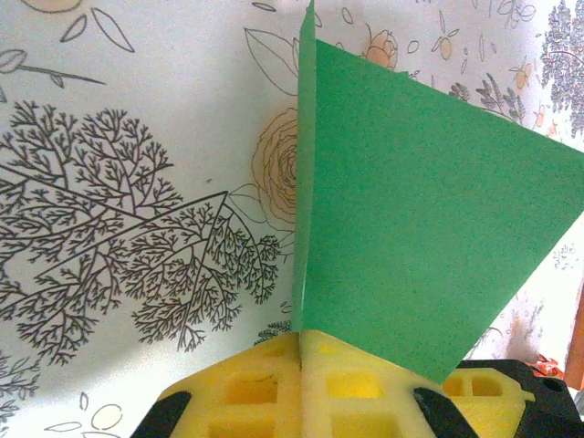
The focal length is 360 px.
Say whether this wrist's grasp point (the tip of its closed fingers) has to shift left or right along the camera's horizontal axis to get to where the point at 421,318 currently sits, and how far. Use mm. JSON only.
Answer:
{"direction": "right", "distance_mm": 44}

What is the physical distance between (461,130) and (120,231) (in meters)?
0.10

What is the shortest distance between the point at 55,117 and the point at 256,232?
6.0cm

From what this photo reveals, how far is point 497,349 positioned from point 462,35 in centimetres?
23.1

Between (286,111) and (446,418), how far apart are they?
9.1cm

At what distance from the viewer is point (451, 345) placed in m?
0.13

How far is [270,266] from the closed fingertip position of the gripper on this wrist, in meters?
0.03

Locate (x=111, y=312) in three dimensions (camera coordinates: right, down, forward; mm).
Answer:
(-46, 24, 89)

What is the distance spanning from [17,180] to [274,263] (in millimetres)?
73

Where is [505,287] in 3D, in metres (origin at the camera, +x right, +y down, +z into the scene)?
(0.074, 0.024, 0.125)

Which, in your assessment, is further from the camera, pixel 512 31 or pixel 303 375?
pixel 512 31

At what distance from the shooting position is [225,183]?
0.339 feet

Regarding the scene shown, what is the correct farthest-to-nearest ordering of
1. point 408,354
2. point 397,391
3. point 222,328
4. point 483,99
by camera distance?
1. point 483,99
2. point 408,354
3. point 222,328
4. point 397,391

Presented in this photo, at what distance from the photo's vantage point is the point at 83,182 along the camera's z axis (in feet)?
0.27

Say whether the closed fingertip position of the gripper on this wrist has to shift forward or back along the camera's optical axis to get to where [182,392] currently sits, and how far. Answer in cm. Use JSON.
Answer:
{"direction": "back", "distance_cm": 3.0}

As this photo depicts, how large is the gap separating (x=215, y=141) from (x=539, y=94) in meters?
0.24

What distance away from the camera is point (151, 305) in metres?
0.10

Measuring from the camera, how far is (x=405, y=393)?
0.06 meters

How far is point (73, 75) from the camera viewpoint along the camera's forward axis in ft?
0.25

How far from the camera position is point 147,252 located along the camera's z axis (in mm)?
92

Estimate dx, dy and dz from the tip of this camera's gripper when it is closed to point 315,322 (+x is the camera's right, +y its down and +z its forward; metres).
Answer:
(0.005, 0.002, 0.030)

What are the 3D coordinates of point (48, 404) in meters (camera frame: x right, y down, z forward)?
(-0.059, 0.044, 0.084)

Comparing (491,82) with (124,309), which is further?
(491,82)

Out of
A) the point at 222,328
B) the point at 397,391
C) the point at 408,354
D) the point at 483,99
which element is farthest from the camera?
the point at 483,99

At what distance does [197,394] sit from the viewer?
0.207 ft

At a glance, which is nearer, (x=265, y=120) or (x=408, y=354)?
(x=265, y=120)

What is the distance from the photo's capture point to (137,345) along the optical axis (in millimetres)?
95
